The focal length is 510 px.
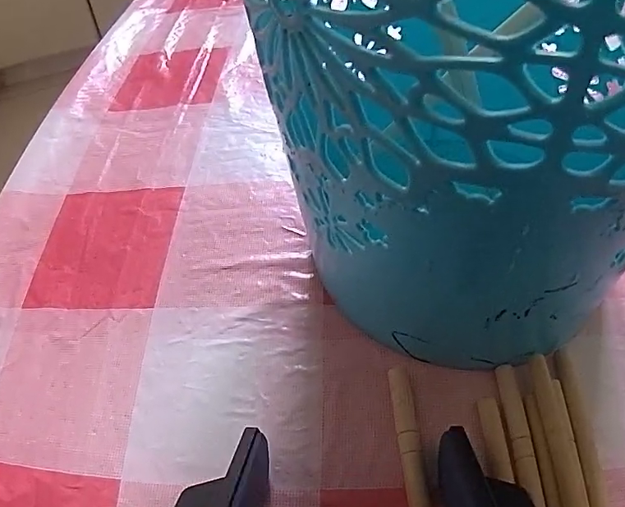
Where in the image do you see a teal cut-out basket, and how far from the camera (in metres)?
(484, 69), 0.060 metres

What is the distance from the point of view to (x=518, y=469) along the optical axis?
115 mm

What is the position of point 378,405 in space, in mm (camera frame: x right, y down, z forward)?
(18, 41, 131)

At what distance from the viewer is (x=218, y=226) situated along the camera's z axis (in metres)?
0.177

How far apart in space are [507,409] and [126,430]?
10.7 centimetres

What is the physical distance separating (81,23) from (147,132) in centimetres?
114.2

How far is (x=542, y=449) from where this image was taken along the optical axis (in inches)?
4.61

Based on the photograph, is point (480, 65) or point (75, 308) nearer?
point (480, 65)

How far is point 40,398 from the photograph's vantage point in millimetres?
138

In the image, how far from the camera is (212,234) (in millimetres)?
176

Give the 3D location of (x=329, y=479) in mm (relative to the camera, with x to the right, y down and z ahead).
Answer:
(4, 57, 119)

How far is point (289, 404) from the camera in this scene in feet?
0.437

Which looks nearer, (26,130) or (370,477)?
(370,477)

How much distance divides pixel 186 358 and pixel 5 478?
70 mm

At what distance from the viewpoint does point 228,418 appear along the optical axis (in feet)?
0.432

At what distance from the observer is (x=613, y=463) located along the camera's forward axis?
0.112 metres

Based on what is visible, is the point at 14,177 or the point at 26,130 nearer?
the point at 14,177

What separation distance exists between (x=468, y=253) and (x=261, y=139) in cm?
13.3
